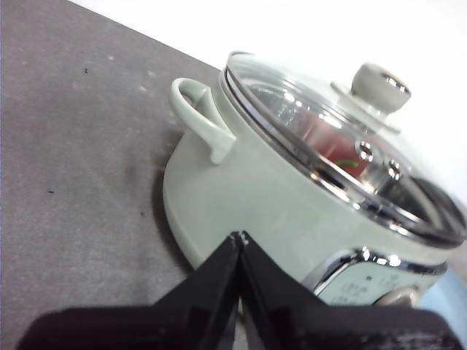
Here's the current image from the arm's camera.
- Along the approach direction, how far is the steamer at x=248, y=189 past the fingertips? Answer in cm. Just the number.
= 8.0
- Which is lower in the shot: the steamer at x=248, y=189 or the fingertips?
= the fingertips
